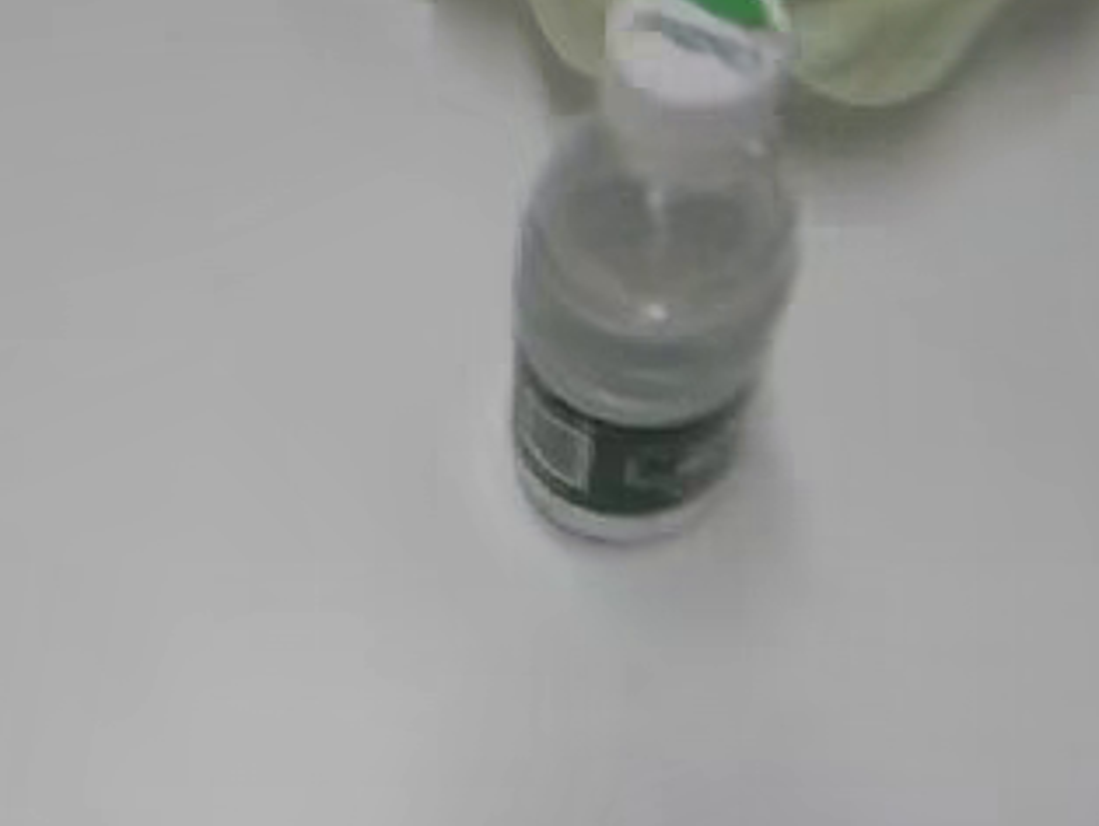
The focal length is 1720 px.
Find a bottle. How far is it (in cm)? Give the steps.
Pixel: (659, 225)
Endpoints: (519, 250), (792, 250)
Apparent size = 792 - 519 = 273 px
Physical size ≈ 5.4 cm
Distance from the camera = focal length · physical size / apparent size = 1720 · 5.4 / 273 = 34.0 cm
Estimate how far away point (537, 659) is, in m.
0.436
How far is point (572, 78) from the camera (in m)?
0.486
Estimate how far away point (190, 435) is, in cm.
46.0
